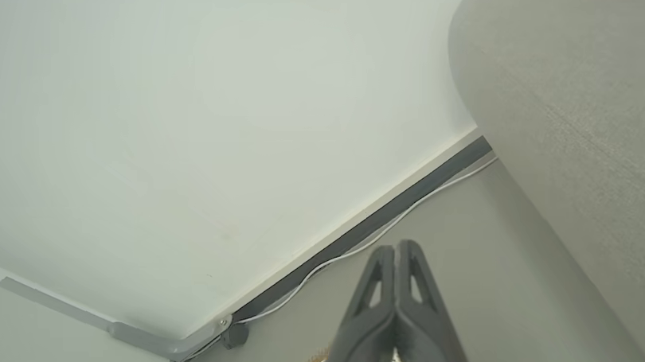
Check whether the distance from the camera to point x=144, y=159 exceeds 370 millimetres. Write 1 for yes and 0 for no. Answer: 1
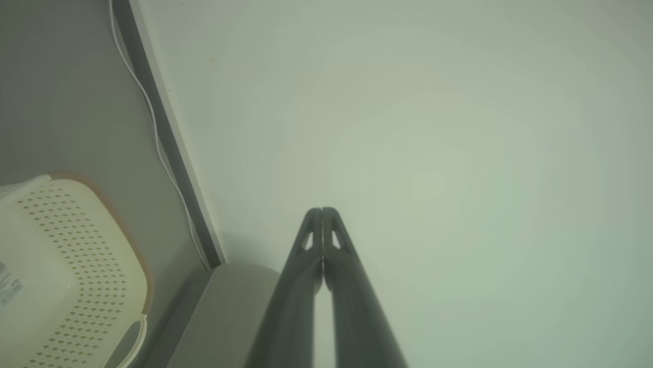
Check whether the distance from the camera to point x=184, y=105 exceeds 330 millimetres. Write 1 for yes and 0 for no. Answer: 1
